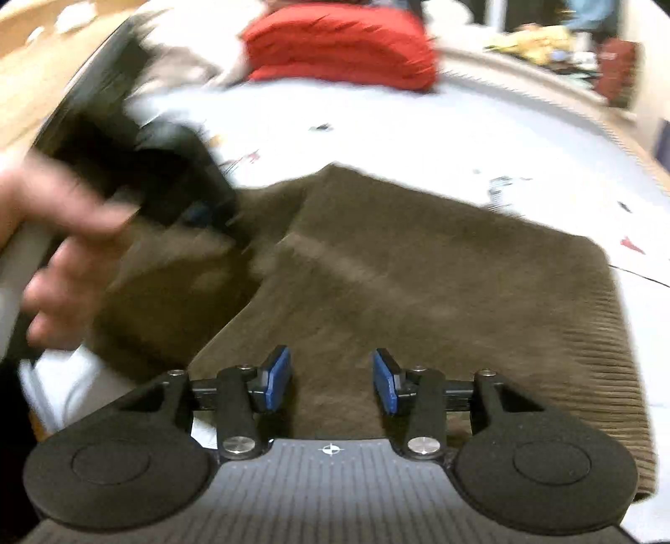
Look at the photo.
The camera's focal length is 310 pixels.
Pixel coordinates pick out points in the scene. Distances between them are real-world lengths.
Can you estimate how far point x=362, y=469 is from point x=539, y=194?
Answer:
about 0.466 m
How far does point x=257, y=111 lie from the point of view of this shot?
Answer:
about 0.594 m
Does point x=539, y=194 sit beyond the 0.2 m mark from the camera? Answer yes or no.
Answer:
yes
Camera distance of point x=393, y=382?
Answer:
about 0.098 m
